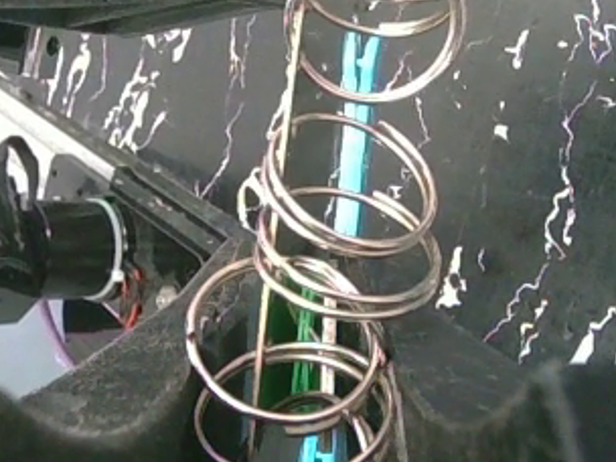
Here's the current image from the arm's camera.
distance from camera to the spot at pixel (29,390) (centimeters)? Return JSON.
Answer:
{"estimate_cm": 62.0}
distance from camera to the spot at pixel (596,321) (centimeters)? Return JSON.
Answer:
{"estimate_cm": 30.0}
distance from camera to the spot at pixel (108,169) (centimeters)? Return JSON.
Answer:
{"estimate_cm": 53.5}
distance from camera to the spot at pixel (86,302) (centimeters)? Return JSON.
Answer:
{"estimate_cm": 56.4}
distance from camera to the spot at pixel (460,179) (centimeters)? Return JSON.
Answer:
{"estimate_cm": 34.1}
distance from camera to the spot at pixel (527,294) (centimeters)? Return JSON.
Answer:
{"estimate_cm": 32.0}
